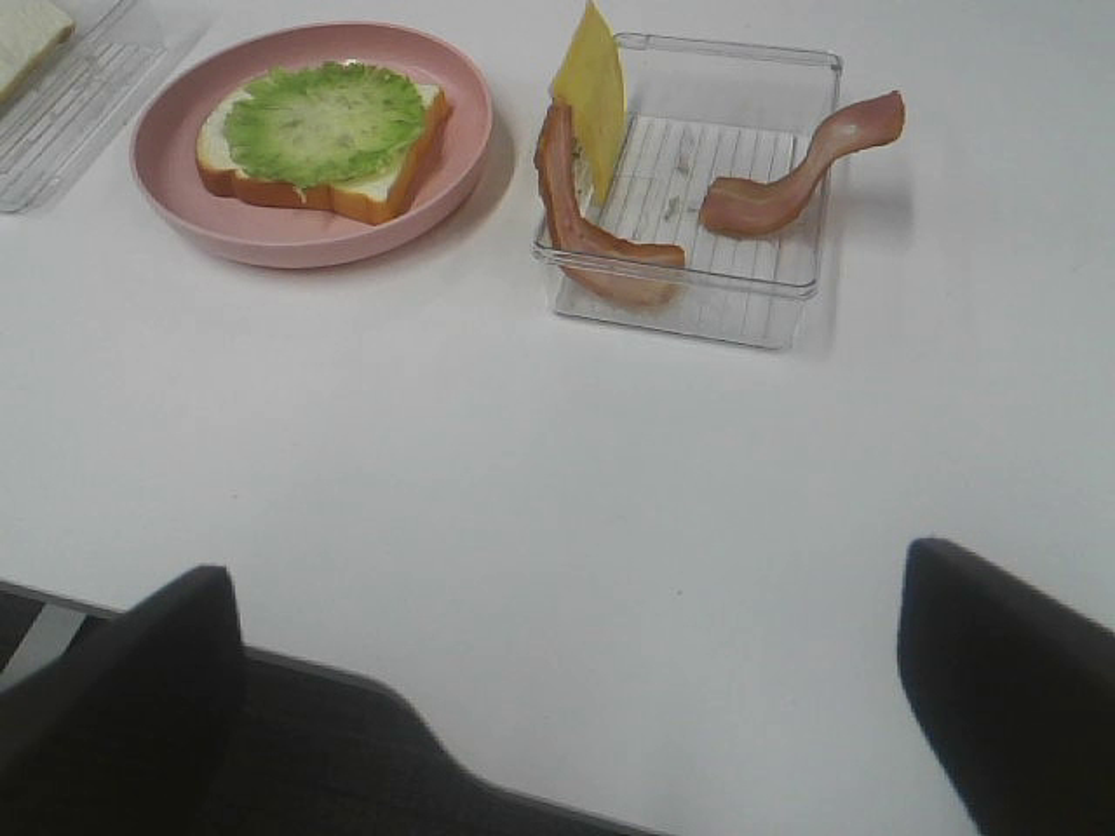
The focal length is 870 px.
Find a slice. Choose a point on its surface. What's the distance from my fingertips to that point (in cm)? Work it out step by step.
Where the fingertips would meet: pixel (558, 611), depth ~ 12.0 cm
Slice: pixel (335, 138), depth ~ 47.8 cm
Forward = object depth - fingertip depth = 47.8 - 12.0 = 35.8 cm
Right of the fingertips ~ -12.2 cm
Down from the fingertips ~ -16.6 cm
Straight-line distance = sqrt(forward**2 + right**2 + down**2) = sqrt(35.8**2 + (-12.2)**2 + (-16.6)**2) = 41.3 cm
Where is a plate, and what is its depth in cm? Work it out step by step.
Pixel: (234, 230)
Edge pixels: (138, 181), (492, 110)
Apparent size = sqrt((492 - 138)**2 + (181 - 110)**2) = 361 px
Real size ~ 19.4 cm
Distance = focal length * real size / apparent size = 870 * 19.4 / 361 = 46.8 cm
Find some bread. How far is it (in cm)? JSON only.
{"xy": [373, 199], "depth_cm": 46.2}
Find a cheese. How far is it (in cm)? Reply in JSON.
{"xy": [589, 77], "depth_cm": 45.2}
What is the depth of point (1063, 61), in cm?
54.5
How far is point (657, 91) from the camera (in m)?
0.53
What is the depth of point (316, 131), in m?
0.48
